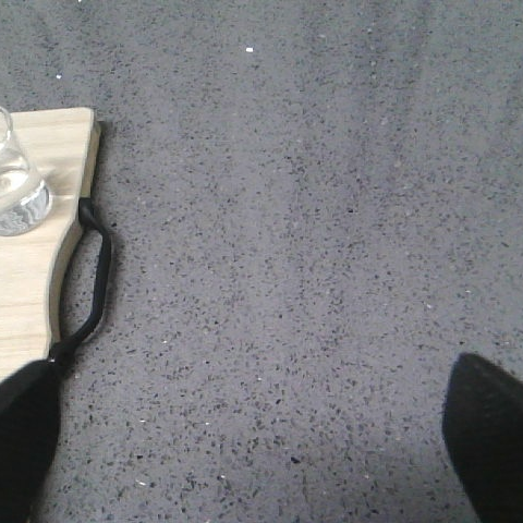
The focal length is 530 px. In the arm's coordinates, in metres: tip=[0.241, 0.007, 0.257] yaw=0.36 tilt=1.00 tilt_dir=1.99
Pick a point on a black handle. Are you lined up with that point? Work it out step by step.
Black handle: pixel (61, 354)
Spot straight below the gripper: (302, 521)
Offset right in the picture ≈ -0.114 m
Offset up in the picture ≈ 0.078 m
Picture right, in the arm's axes = (cos(yaw), sin(yaw)) = (cos(0.36), sin(0.36)) = (0.936, 0.352)
Picture up, in the arm's axes = (-sin(yaw), cos(yaw)) = (-0.352, 0.936)
Move = offset right × picture right + offset up × picture up = -0.114 × (0.936, 0.352) + 0.078 × (-0.352, 0.936) = (-0.134, 0.033) m
New position = tip + move = (0.241, 0.007) + (-0.134, 0.033) = (0.107, 0.040) m
Distance to move = √((-0.134)² + 0.033²) = 0.138 m
Lined up (within 0.02 m)? 0.138 ≥ 0.02, so no
